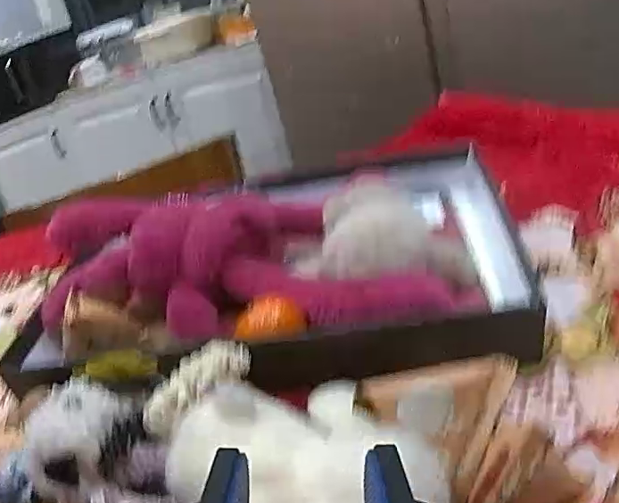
* **the point at (170, 300) camera range:** 32 centimetres
* **depth order the point at (539, 155) vs the white plush toy located at (305, 499) - farther:** the point at (539, 155)
